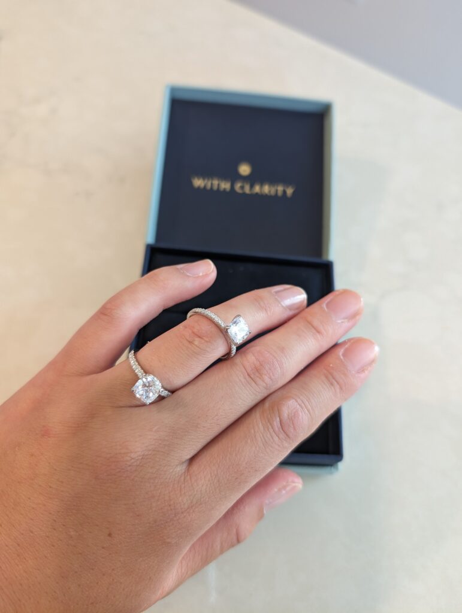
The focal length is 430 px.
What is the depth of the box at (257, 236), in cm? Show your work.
Opposite edges: (287, 97), (287, 466)
Physical size ≈ 18.8 cm
Apparent size = 466 − 97 = 369 px
Depth = focal length × physical size / apparent size = 430 × 18.8 / 369 = 21.9 cm
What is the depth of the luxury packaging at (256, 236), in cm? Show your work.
Opposite edges: (273, 95), (285, 465)
Physical size ≈ 18.8 cm
Apparent size = √((285 − 273)² + (465 − 95)²) = 370 px
Depth = focal length × physical size / apparent size = 430 × 18.8 / 370 = 21.8 cm
